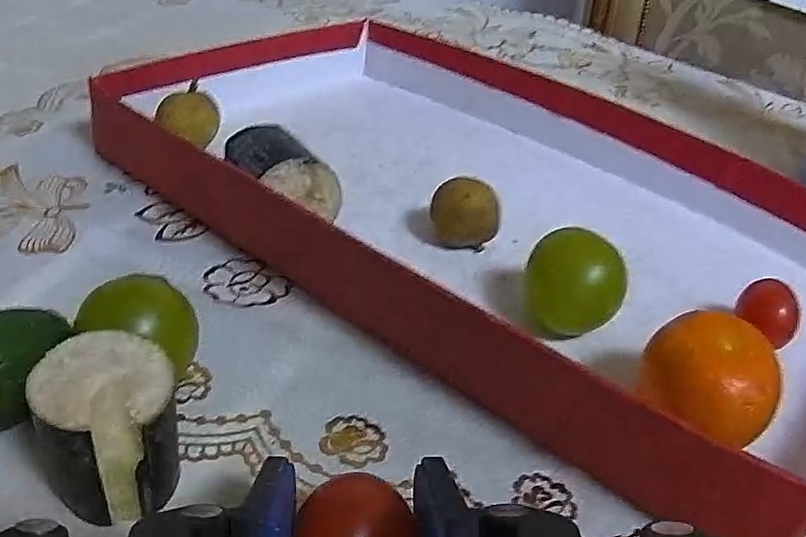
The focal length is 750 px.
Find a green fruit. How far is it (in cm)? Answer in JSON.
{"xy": [575, 277], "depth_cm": 22.6}
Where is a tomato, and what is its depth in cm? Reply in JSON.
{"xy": [352, 527], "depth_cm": 12.0}
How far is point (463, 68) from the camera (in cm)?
38.6
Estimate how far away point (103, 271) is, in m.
0.246
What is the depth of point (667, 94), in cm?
49.1
